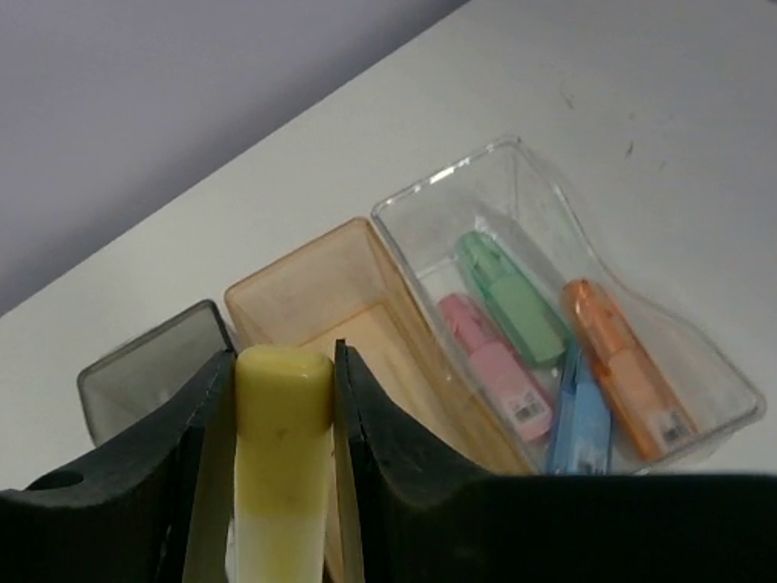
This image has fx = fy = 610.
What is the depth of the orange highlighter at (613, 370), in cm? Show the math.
Physical size: about 2.4 cm
Endpoints: (596, 381), (645, 351)
Apparent size = sqrt((645 - 596)^2 + (381 - 351)^2) = 57 px
Distance from the camera = focal length * physical size / apparent size = 610 * 2.4 / 57 = 25.7 cm
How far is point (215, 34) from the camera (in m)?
0.405
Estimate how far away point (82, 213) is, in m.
0.452
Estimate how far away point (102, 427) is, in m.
0.293
